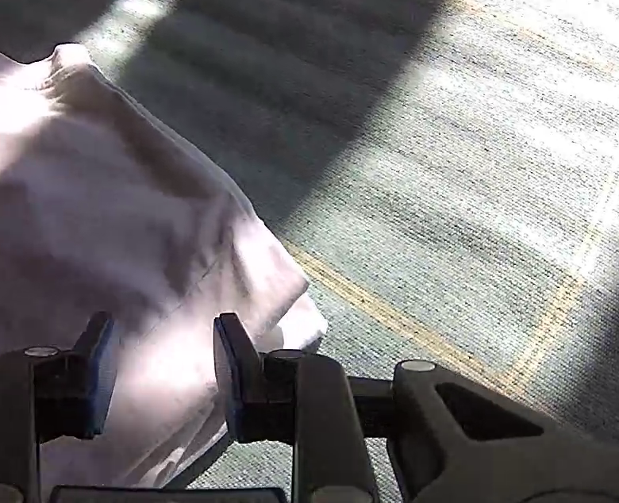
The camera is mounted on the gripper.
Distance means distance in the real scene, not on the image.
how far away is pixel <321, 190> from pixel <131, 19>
In the real scene, pixel <131, 19> and pixel <321, 190> are separated by 16.6 cm, point to point.
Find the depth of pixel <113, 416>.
From where the picture was taken, pixel <113, 416> is about 19.2 cm away.
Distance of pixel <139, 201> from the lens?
From the viewpoint of this photo, pixel <139, 201> is 23.1 cm away.
